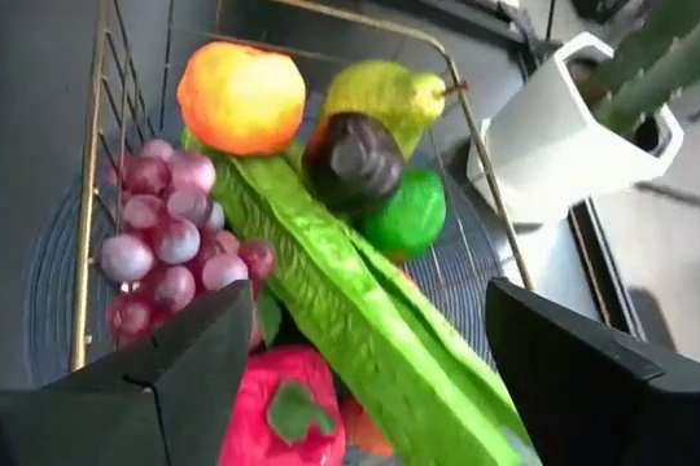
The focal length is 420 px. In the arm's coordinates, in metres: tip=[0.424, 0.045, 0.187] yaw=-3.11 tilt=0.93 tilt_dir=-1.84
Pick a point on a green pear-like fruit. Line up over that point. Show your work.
Green pear-like fruit: at (386, 93)
Spot straight below the gripper: (274, 376)
Gap right in the image ≈ 0.041 m
Gap up in the image ≈ 0.150 m
Image right, in the arm's axes = (cos(yaw), sin(yaw)) = (cos(-3.11), sin(-3.11)) = (-1.000, -0.032)
Image up, in the arm's axes = (-sin(yaw), cos(yaw)) = (0.032, -1.000)
Move = gap right · image right + gap up · image up = 0.041 · (-1.000, -0.032) + 0.150 · (0.032, -1.000) = (-0.036, -0.151) m
New position = tip + move = (0.424, 0.045) + (-0.036, -0.151) = (0.388, -0.106) m
Distance to move = √((-0.036)² + (-0.151)²) = 0.155 m
Already lined up (within 0.02 m)? 0.155 ≥ 0.02, so no
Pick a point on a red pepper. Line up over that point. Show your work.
Red pepper: at (283, 408)
Spot straight below the gripper: (274, 376)
Gap right in the image ≈ 0.006 m
Gap up in the image ≈ -0.014 m
Image right, in the arm's axes = (cos(yaw), sin(yaw)) = (cos(-3.11), sin(-3.11)) = (-1.000, -0.032)
Image up, in the arm's axes = (-sin(yaw), cos(yaw)) = (0.032, -1.000)
Move = gap right · image right + gap up · image up = 0.006 · (-1.000, -0.032) + (-0.014) · (0.032, -1.000) = (-0.006, 0.014) m
New position = tip + move = (0.424, 0.045) + (-0.006, 0.014) = (0.418, 0.059) m
Distance to move = √((-0.006)² + 0.014²) = 0.015 m
Already lined up (within 0.02 m)? 0.015 < 0.02, so yes
